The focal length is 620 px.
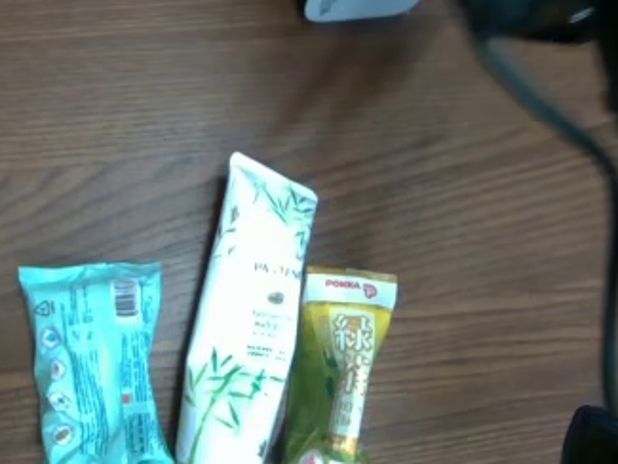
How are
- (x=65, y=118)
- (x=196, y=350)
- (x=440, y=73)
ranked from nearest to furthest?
(x=196, y=350)
(x=65, y=118)
(x=440, y=73)

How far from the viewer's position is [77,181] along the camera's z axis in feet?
1.259

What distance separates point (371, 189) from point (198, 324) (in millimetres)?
158

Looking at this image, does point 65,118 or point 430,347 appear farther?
point 430,347

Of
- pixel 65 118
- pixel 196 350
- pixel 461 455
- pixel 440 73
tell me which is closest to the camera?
pixel 196 350

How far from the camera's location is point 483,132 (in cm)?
47.8

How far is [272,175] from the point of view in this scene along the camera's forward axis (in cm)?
39.8

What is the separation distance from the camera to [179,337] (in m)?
0.387

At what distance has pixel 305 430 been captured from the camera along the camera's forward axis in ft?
1.169

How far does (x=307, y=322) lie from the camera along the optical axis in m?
0.377

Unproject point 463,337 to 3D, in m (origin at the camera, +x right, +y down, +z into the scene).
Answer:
(0.104, 0.072, 0.444)

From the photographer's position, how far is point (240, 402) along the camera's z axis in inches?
13.85

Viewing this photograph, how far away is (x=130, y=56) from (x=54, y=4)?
63mm

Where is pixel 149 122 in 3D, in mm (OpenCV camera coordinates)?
(-108, -74, 405)

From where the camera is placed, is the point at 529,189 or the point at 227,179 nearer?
the point at 227,179

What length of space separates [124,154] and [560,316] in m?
0.327

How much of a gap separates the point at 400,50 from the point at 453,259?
0.522 feet

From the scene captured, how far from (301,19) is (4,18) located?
8.15 inches

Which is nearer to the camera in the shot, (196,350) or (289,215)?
(196,350)

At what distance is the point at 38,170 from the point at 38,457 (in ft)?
0.580

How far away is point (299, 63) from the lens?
1.457 ft

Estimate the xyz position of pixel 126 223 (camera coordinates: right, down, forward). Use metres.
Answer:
(-0.119, -0.006, 0.389)

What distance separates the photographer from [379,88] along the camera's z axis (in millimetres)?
459
